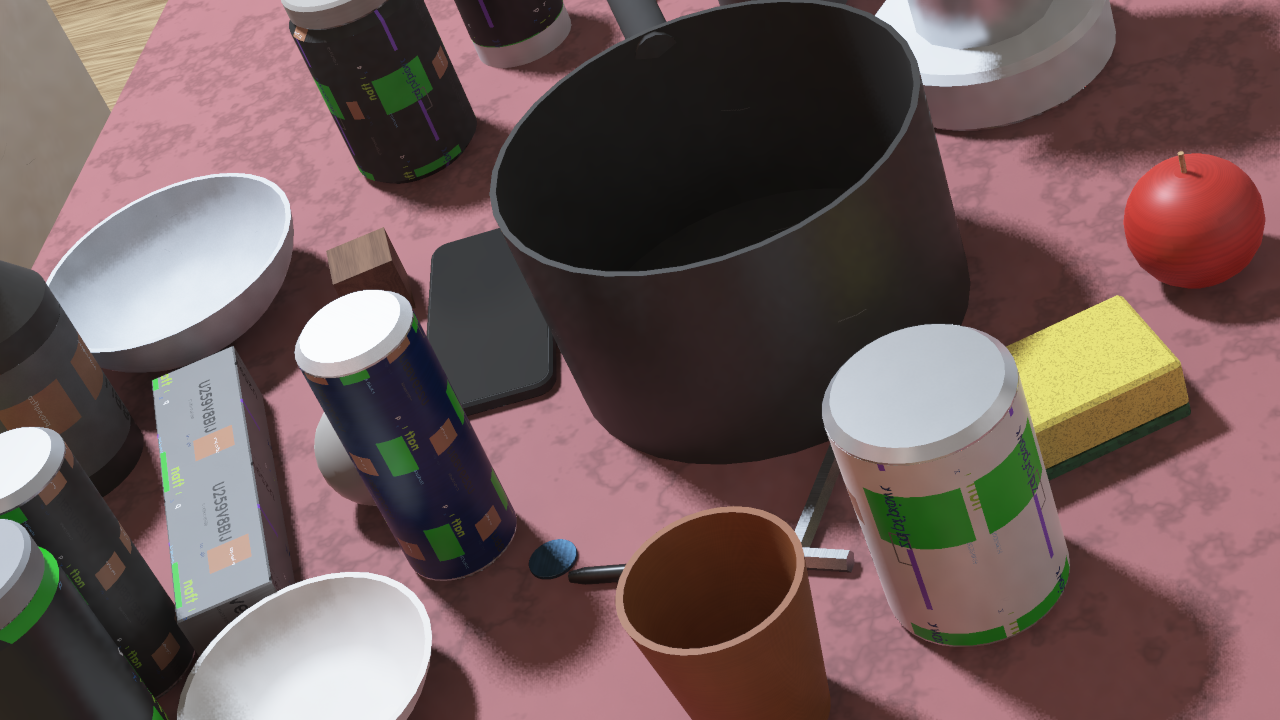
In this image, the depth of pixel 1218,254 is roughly 0.905 meters.
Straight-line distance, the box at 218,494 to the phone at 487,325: 0.165 meters.
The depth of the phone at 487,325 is 1.072 meters.
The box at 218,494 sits 0.991 meters from the camera.
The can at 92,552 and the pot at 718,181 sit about 0.367 meters from each other.
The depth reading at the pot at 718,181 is 1.078 meters.
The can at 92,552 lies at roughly 0.901 meters from the camera.
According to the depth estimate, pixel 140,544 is 1.042 meters from the camera.
